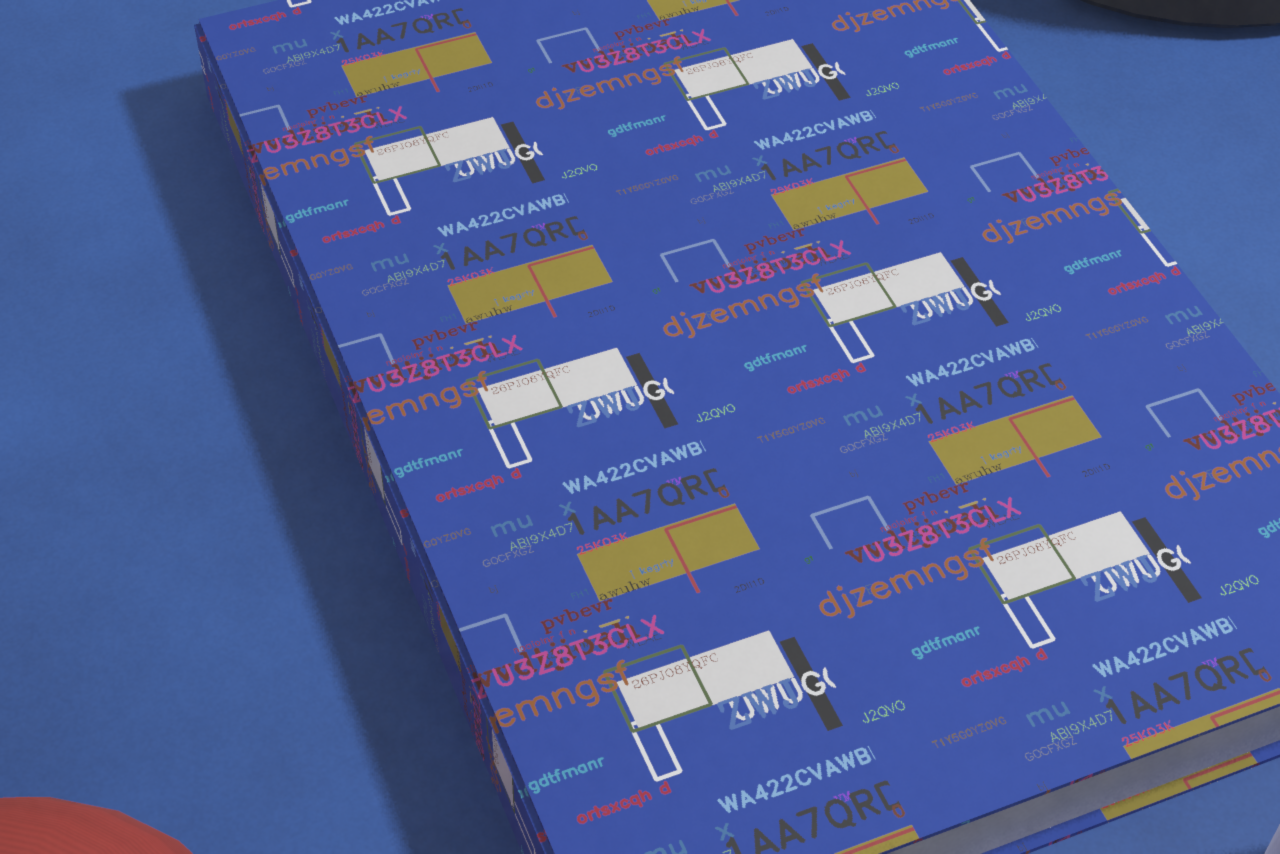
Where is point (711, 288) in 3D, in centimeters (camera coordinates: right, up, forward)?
(1.1, 2.2, 32.9)

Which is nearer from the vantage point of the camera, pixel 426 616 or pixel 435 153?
pixel 426 616

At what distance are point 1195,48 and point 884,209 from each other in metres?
0.092

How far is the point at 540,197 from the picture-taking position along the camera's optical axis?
34.1cm

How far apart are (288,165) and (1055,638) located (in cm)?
14.8

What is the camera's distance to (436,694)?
0.301m

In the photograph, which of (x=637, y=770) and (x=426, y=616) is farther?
(x=426, y=616)

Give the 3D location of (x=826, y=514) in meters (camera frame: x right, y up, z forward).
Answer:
(0.027, -0.013, 0.301)

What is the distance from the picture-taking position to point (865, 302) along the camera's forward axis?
32.8cm

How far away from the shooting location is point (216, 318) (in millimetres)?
347

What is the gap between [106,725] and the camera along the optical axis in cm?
29.7

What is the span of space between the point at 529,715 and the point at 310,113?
0.125 m

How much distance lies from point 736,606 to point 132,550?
9.4 cm

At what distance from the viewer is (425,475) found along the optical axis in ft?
0.998

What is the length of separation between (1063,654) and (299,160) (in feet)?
0.490

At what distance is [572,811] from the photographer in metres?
0.270

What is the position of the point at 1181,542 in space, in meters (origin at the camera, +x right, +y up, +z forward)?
(0.078, -0.017, 0.299)

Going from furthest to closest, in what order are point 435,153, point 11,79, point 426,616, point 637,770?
point 11,79 → point 435,153 → point 426,616 → point 637,770

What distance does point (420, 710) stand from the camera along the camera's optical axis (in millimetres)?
299

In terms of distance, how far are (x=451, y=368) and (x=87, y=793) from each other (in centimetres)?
8.1

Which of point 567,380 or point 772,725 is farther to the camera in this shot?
point 567,380

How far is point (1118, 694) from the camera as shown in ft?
0.927

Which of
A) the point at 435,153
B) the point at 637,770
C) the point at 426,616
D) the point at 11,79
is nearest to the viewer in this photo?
the point at 637,770
